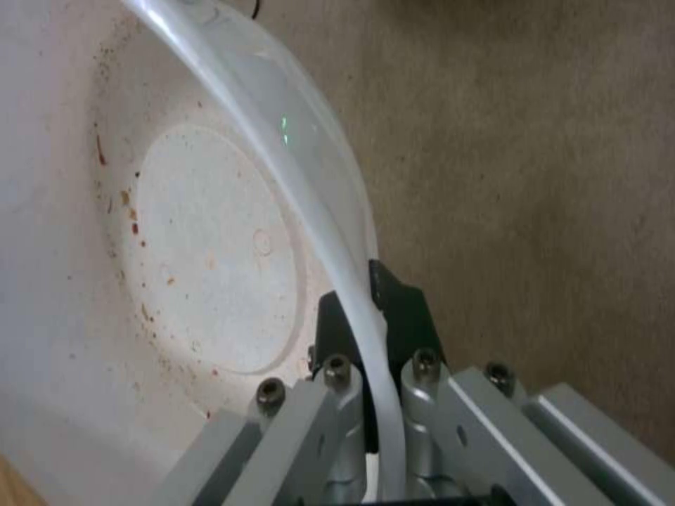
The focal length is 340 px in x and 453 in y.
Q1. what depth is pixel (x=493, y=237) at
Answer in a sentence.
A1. Its depth is about 0.697 meters.

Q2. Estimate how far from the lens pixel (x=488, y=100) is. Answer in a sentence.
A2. That's 0.680 meters.

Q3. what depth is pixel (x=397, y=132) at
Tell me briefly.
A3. Close to 0.763 meters.

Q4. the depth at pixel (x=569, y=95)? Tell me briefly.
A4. 0.623 meters from the camera.

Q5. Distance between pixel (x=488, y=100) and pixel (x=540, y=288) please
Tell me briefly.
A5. roughly 0.298 meters

